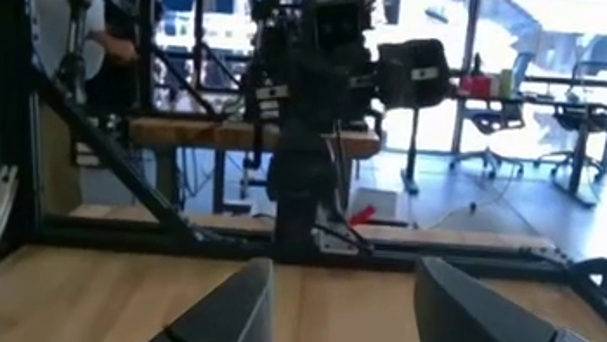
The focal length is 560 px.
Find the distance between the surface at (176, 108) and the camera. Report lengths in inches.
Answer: 79.3 inches.
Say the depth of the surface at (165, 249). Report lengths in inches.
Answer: 29.5 inches.
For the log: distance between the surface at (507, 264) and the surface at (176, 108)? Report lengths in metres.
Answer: 1.496 metres.
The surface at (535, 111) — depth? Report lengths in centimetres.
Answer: 464.3 centimetres.
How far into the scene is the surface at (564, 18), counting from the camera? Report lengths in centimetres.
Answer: 452.2 centimetres.
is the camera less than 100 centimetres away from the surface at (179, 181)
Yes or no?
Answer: No.
